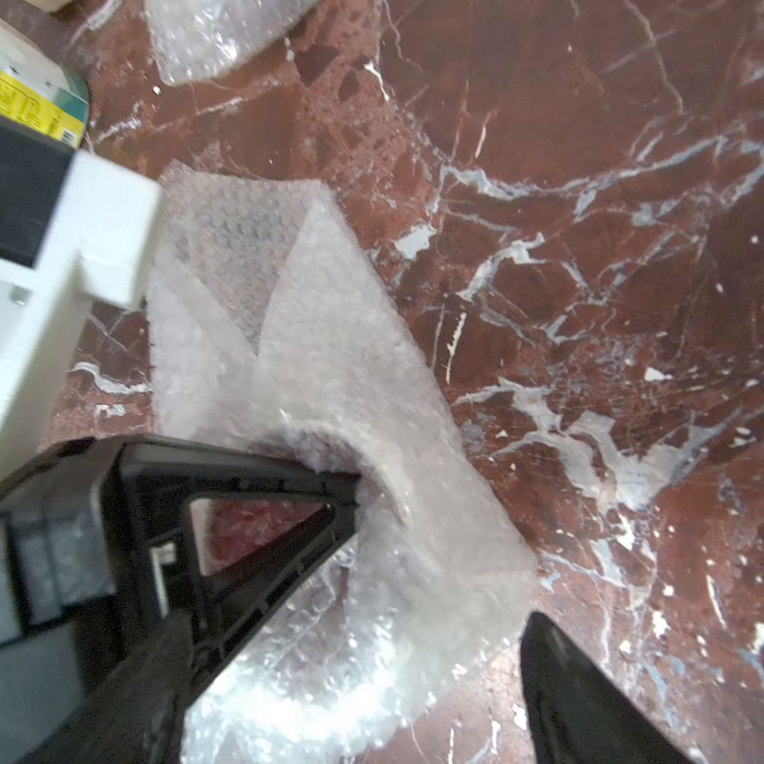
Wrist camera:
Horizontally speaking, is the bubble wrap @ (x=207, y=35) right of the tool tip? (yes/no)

no

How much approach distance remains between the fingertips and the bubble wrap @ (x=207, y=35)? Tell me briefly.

It's 20.8 cm.

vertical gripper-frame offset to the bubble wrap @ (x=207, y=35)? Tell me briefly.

13.9 cm up in the wrist view.

